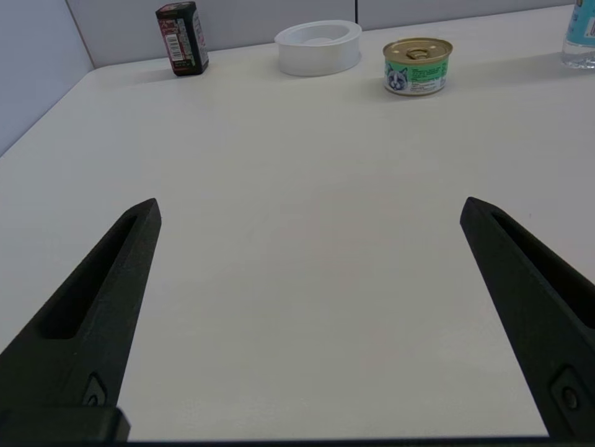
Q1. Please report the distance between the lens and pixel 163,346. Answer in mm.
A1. ~212 mm

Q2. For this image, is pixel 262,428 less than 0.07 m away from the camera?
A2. no

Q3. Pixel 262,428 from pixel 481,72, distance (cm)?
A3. ~41.9 cm

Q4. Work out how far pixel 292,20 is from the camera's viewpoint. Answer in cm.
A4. ~58.6 cm

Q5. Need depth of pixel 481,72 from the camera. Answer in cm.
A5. ~43.3 cm

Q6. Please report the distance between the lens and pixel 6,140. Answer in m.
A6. ~0.426 m

